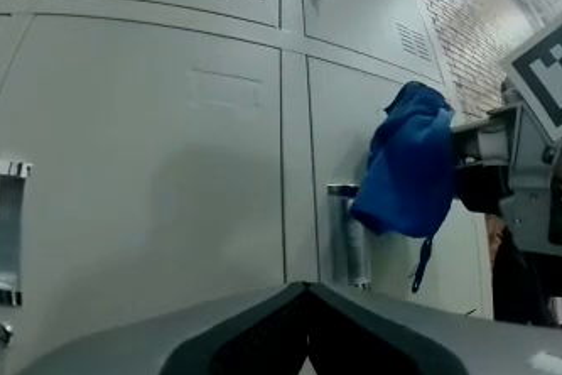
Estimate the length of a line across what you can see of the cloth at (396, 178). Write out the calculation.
Actual size ≈ 7.4 cm
Opposite edges: (365, 167), (451, 199)
Size in the image = sqrt((451 - 365)^2 + (199 - 167)^2) = 92 px
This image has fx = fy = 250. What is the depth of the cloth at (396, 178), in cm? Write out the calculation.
Depth = focal length * actual size / size in the image = 250 * 7.4 / 92 = 20.1 cm
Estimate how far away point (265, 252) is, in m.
0.200
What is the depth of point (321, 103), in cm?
26.7
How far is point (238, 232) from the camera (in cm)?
19.6
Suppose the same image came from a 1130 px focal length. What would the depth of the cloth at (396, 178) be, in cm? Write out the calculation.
Depth = focal length * actual size / size in the image = 1130 * 7.4 / 92 = 90.9 cm
